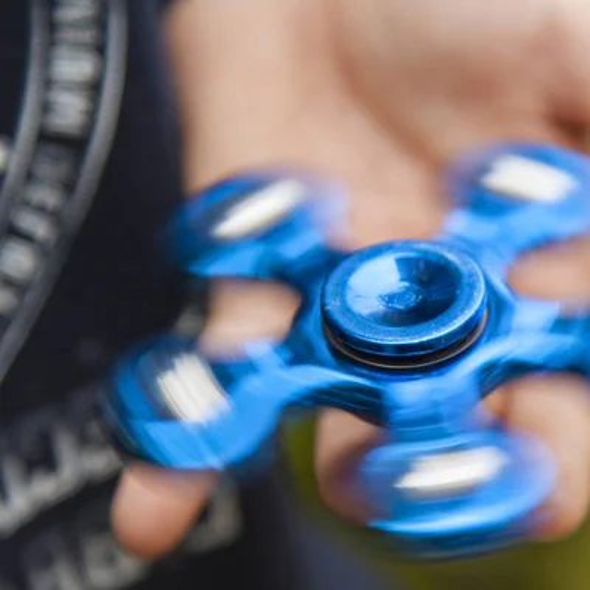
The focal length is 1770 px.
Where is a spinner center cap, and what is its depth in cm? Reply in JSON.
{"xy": [404, 303], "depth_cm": 20.8}
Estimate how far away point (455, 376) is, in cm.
20.2
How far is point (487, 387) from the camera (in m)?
0.203
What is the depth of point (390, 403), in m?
0.200
